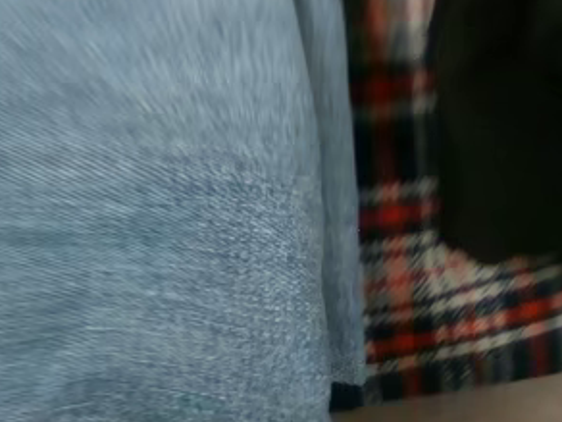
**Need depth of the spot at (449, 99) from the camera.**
6.2 inches

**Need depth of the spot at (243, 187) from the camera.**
5.8 inches

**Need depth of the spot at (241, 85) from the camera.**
5.9 inches

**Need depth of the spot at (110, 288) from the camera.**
5.9 inches

